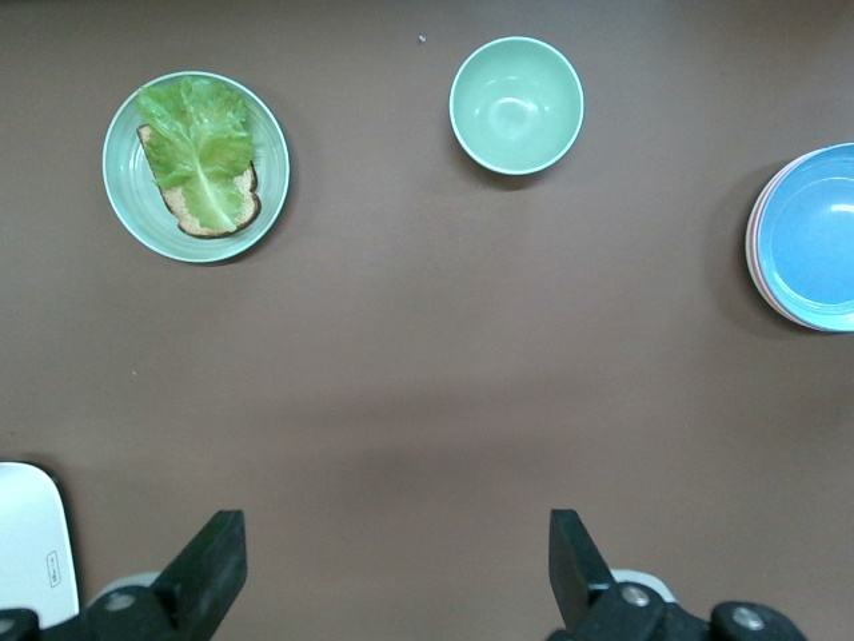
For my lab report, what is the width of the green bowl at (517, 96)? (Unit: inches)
roughly 5.4 inches
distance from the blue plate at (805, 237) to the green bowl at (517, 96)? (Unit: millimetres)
Roughly 352 millimetres.
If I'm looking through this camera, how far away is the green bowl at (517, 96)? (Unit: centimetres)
55.4 centimetres from the camera.
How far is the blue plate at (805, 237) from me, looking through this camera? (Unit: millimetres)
The camera is 564 millimetres from the blue plate at (805, 237).
